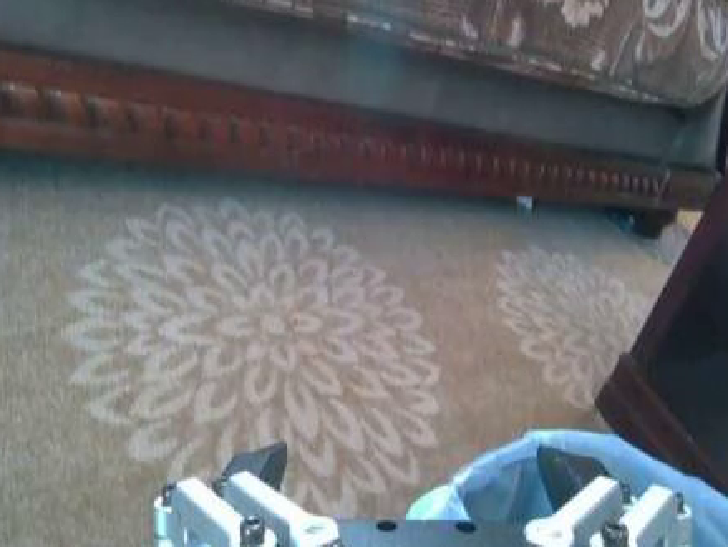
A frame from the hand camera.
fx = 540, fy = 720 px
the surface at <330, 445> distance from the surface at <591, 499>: 46.4 cm
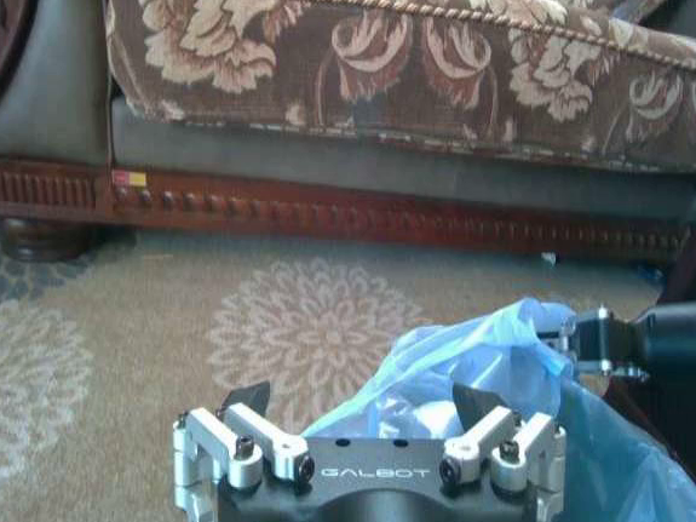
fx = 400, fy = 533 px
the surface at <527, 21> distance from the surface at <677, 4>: 66.9 cm
